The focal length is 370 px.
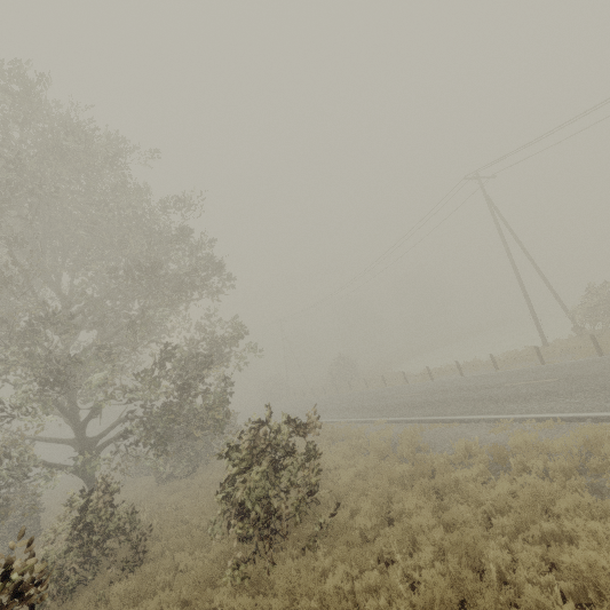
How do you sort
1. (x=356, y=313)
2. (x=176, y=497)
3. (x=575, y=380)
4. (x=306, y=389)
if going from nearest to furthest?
1. (x=575, y=380)
2. (x=176, y=497)
3. (x=306, y=389)
4. (x=356, y=313)

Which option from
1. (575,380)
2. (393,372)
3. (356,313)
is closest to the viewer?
(575,380)

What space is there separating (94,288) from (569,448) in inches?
777

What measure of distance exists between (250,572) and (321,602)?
5.48ft

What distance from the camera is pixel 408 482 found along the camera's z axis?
32.6 ft

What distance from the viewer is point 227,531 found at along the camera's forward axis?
31.2 feet

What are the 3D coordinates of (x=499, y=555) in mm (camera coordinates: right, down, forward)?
(2985, 3868, 5749)

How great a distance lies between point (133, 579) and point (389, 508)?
629cm

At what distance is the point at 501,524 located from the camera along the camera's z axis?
6.70m

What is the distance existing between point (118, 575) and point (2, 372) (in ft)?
26.5

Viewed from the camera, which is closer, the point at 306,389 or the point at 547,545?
the point at 547,545

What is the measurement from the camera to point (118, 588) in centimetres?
824

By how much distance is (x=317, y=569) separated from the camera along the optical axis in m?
6.99

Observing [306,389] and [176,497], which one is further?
[306,389]

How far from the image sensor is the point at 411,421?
1599 cm

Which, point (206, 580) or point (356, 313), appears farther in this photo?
point (356, 313)

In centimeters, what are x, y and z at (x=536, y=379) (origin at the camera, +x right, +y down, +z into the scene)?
(944, 307, 1538)

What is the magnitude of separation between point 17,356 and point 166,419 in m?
5.72

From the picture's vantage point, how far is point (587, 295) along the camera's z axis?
22.5 meters
